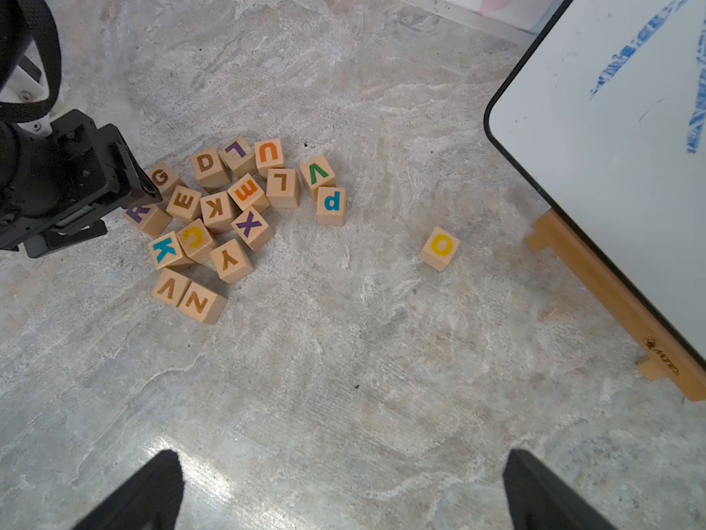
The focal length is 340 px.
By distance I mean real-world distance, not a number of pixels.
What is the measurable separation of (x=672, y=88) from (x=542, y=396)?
25.8cm

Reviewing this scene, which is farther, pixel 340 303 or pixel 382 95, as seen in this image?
pixel 382 95

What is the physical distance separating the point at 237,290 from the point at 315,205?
0.403 ft

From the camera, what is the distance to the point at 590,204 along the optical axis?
1.005 feet

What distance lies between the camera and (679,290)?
284 mm

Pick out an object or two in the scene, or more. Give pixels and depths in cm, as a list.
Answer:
- white board [672, 181]: 26.1 cm
- wooden stand [620, 307]: 30.3 cm

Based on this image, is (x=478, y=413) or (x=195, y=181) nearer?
(x=478, y=413)

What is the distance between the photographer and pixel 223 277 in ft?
1.119

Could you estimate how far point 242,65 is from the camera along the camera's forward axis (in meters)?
0.433

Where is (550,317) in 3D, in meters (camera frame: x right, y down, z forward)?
(0.206, 0.051, 0.357)

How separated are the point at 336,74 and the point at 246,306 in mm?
287

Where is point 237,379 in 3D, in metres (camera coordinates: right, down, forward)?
(-0.119, 0.110, 0.345)

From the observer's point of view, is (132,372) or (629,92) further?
(132,372)

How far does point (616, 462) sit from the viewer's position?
1.064ft

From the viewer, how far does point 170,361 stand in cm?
35.0

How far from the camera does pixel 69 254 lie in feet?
1.241

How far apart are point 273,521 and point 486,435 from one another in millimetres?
219

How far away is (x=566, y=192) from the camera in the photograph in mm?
316
